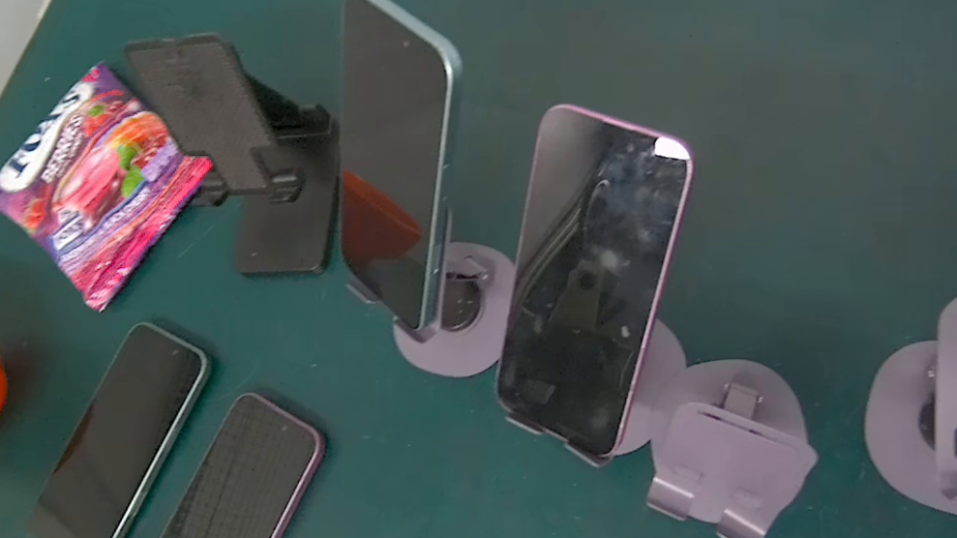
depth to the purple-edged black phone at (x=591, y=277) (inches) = 12
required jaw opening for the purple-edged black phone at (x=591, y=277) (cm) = 7
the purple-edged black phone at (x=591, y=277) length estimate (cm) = 14
